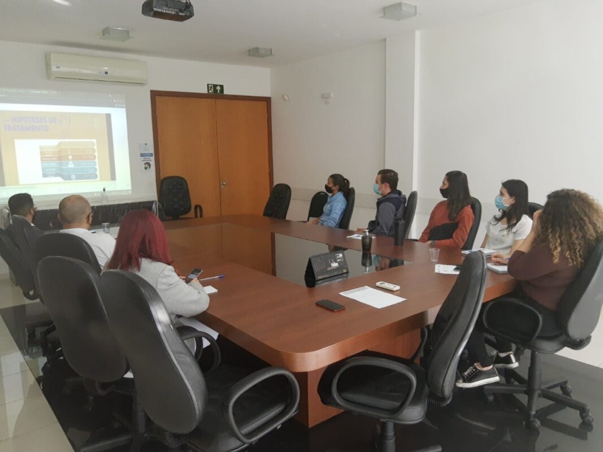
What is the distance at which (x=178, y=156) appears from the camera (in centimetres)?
652

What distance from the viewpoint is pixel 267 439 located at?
2248 mm

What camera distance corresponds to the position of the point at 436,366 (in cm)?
168

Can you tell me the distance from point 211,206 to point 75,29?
298cm

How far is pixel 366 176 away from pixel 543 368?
11.4 ft

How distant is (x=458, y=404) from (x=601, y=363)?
118 centimetres

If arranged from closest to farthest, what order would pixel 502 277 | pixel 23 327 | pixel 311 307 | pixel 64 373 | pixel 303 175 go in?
pixel 311 307 < pixel 502 277 < pixel 64 373 < pixel 23 327 < pixel 303 175

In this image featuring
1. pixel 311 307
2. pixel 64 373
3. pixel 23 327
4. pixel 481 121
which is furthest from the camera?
pixel 481 121

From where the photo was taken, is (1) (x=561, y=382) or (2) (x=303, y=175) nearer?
(1) (x=561, y=382)

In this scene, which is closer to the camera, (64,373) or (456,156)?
(64,373)

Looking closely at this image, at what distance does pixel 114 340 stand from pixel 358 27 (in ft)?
13.8

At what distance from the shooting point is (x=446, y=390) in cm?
169

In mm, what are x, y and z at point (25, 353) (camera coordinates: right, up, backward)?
(-1989, -917, -3305)

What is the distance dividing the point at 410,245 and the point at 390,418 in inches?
73.6

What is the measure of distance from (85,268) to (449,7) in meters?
3.95

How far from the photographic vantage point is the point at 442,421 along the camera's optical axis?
2357 mm

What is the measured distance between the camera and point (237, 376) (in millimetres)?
1901

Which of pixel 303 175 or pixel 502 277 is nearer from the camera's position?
pixel 502 277

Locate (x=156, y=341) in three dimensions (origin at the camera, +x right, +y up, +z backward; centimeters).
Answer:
(-44, -35, -140)

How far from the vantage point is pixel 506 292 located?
2.47m

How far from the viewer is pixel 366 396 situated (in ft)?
5.83

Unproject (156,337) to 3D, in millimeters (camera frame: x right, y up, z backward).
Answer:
(-440, -338, -1391)

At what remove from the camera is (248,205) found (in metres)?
7.37
